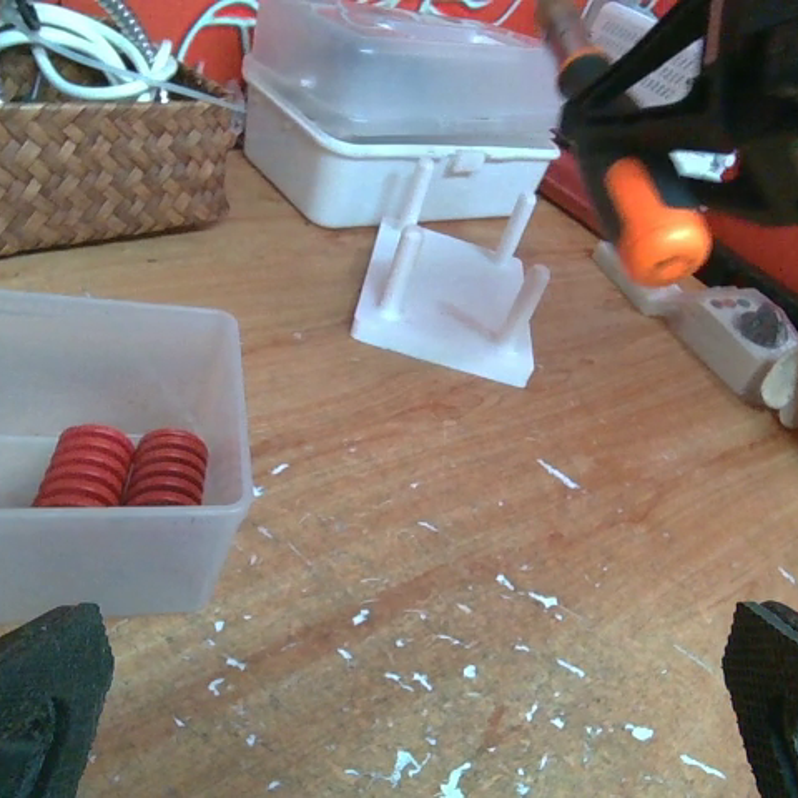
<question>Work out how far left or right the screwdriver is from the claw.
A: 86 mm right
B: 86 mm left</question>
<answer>A: 86 mm right</answer>
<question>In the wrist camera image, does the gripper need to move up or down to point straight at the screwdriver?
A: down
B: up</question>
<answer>B: up</answer>
